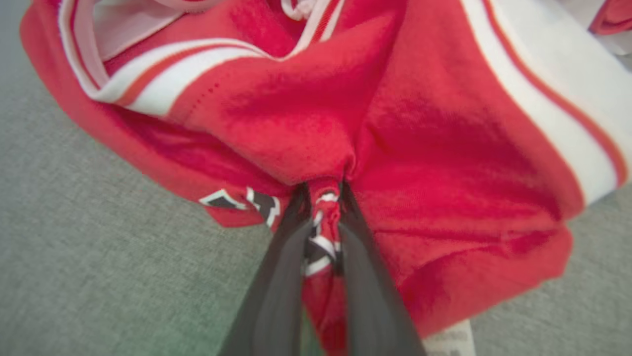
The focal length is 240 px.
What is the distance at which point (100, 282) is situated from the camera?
0.076 meters

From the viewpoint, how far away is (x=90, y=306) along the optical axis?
72 millimetres

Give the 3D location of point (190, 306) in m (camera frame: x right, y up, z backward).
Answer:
(-0.041, -0.044, -0.075)

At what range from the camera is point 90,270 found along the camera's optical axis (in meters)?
0.077

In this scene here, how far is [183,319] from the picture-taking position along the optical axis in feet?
0.242

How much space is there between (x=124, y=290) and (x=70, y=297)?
18mm

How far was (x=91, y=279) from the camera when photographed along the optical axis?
7.6 cm

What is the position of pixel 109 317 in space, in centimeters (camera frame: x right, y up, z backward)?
(-6.5, -4.6, -7.2)

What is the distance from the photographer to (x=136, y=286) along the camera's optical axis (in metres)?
0.076

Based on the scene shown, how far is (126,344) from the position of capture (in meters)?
0.069

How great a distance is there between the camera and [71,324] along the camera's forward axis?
0.070 metres

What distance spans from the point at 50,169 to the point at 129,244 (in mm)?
47

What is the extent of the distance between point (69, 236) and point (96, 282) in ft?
0.066

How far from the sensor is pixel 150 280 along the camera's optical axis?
0.077 m

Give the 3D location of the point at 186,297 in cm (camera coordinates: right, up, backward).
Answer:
(-4.2, -4.1, -7.6)
